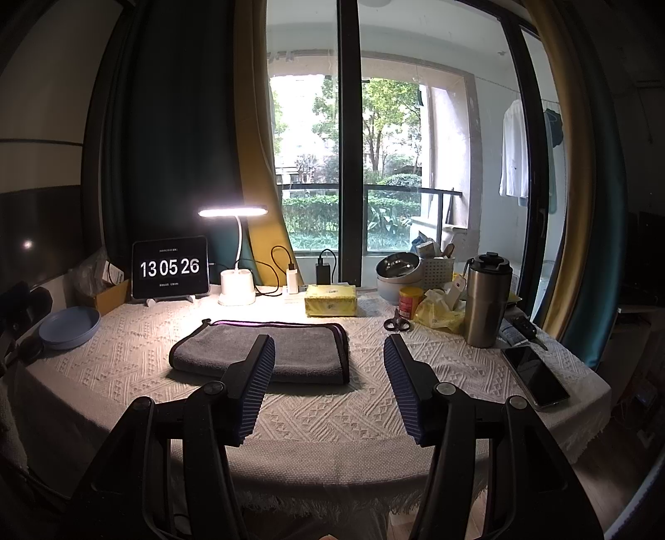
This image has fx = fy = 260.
The tablet clock near x=171, y=268 — depth?
Answer: Roughly 65 cm from the viewpoint.
distance from camera to the yellow tissue pack near x=331, y=301?
Answer: That's 58 cm.
Depth-wise, the phone near x=534, y=376 or the steel tumbler near x=486, y=299: which comes first?
Answer: The phone is closest.
Tell me if the lit desk lamp near x=237, y=287 is farther away than the point at x=242, y=386.
Answer: Yes.
how far apart the point at x=331, y=427 and the lit desk lamp near x=237, y=287
Answer: Around 50 cm.
distance from the tablet clock near x=171, y=268 to the steel tumbler near x=486, y=299?
Answer: Somewhere around 79 cm.
Let me check the distance from the yellow tissue pack near x=331, y=301 to the point at x=445, y=401.
Answer: That's roughly 52 cm.
What is the distance between the camera and the point at x=381, y=369?
Answer: Somewhere near 40 cm.
